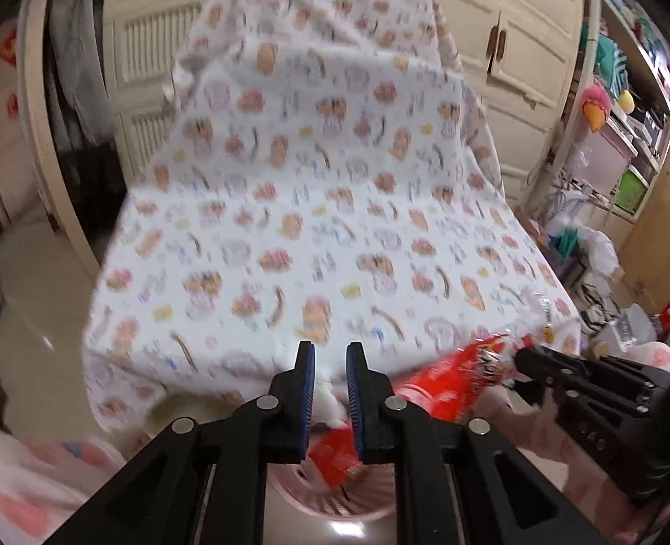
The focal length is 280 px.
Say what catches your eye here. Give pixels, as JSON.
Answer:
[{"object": "pink basket", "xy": [329, 495]}, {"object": "crumpled white tissue", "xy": [329, 401]}]

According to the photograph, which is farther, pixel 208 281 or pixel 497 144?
pixel 497 144

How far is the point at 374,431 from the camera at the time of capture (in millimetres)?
68

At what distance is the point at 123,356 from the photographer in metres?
0.169

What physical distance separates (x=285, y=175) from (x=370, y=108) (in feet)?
0.478

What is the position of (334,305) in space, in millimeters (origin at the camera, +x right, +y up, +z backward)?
(0, -28, -234)

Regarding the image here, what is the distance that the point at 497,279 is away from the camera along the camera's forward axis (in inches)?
11.34

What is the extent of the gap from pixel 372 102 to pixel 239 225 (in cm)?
22.8

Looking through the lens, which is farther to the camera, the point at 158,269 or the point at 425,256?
the point at 425,256

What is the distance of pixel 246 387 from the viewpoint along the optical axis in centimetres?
20.7

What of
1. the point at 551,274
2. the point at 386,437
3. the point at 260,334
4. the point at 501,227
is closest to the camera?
the point at 386,437

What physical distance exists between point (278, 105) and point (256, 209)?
134 mm

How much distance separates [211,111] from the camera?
0.263 metres

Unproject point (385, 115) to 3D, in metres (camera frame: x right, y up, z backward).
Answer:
(0.068, 0.208, -0.320)

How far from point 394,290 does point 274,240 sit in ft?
0.440

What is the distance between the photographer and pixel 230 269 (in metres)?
0.249

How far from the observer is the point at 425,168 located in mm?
370

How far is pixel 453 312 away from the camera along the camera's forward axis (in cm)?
24.3
